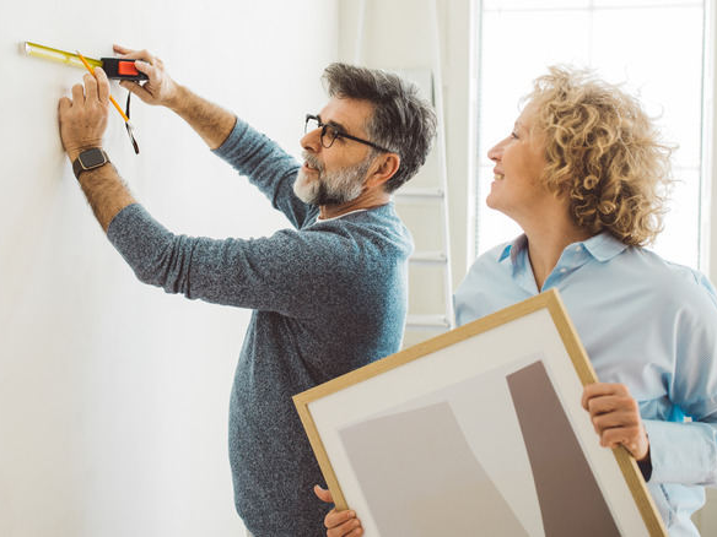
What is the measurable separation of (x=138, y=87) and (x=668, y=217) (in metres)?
2.69

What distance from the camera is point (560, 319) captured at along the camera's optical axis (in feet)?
3.29

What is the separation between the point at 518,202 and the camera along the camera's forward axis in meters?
1.28

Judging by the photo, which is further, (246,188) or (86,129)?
(246,188)

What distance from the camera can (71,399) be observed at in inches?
55.4

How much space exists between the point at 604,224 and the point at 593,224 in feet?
0.06

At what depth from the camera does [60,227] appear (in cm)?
135

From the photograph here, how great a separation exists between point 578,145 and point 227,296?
2.15 feet

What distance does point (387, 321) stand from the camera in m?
1.57

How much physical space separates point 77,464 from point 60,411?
13 cm

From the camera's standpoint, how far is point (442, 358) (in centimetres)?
107

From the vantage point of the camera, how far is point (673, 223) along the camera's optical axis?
137 inches

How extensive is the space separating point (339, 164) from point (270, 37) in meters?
1.11

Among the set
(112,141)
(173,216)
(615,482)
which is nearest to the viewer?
(615,482)

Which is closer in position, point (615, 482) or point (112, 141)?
point (615, 482)

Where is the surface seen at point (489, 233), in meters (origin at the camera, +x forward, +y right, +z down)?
(3.62, 0.64, -0.17)

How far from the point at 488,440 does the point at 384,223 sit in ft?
2.11

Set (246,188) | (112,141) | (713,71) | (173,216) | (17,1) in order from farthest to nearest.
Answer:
1. (713,71)
2. (246,188)
3. (173,216)
4. (112,141)
5. (17,1)

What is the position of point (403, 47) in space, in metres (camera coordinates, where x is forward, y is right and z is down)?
(3.43, 0.21, -1.03)

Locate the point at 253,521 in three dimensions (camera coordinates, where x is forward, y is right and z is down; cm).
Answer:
(155, -22, 53)

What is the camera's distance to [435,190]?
125 inches

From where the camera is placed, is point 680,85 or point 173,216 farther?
point 680,85

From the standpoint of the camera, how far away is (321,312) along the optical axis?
144cm
